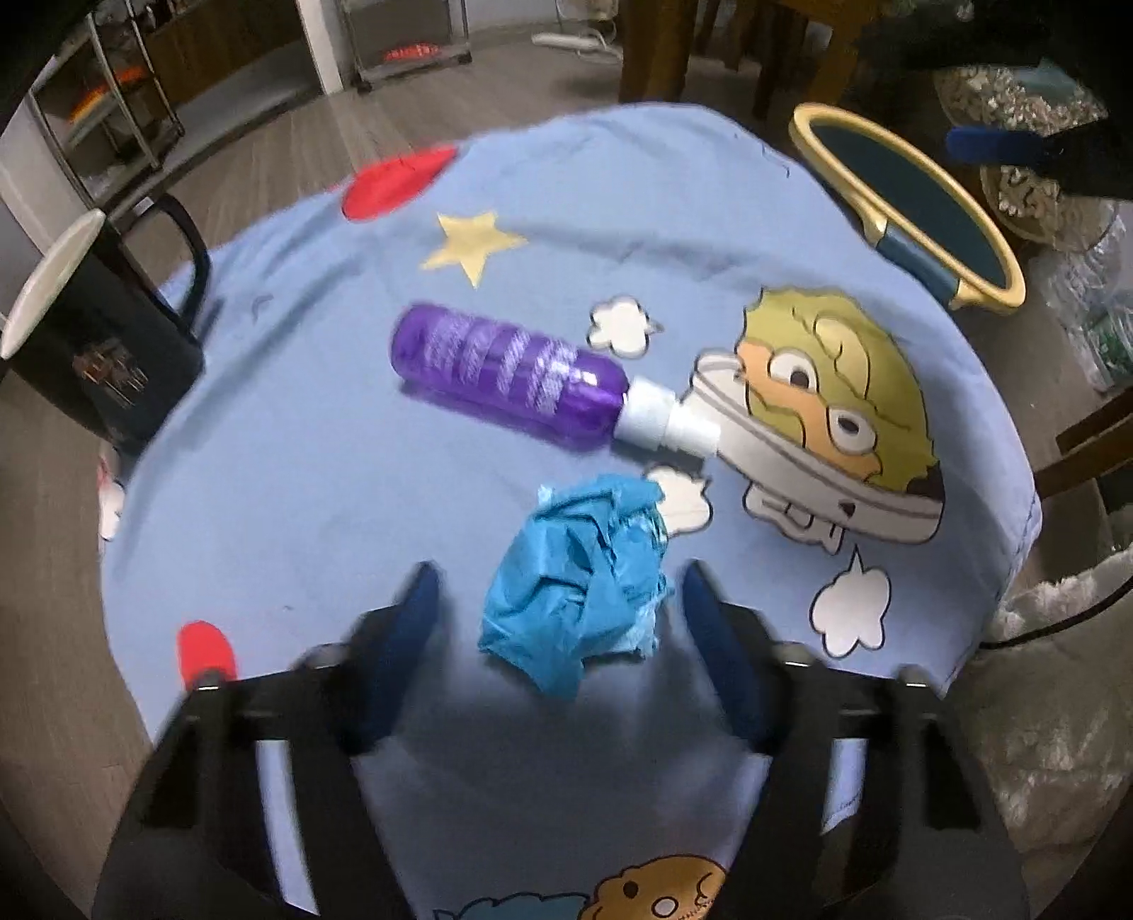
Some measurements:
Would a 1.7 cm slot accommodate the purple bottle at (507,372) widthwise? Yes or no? no
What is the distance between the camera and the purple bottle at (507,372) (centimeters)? 14.6 cm
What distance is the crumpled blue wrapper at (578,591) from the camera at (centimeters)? 11.3 cm
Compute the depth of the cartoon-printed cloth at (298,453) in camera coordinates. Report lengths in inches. 6.2 in
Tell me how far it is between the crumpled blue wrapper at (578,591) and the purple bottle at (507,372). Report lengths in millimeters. 77 mm
